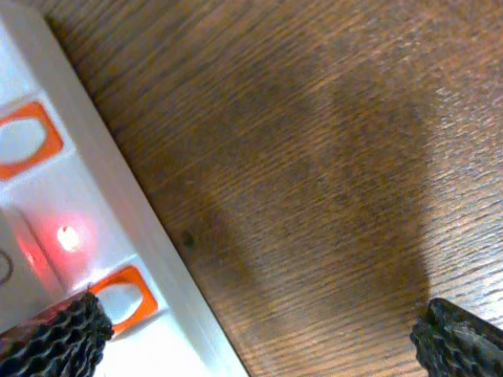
[request] which direction should the robot hand go, and how much, to face the socket at (x=27, y=199) straight on
A. 6.7 cm left, 2.8 cm down B. 6.7 cm left, 2.8 cm up C. 6.7 cm right, 2.8 cm up D. 6.7 cm right, 2.8 cm down
[reply] B
[request] Determine if the end effector, advanced 3 cm along its pointing direction, would still be short of the socket at (x=27, y=199).
A. Yes B. No
[reply] B
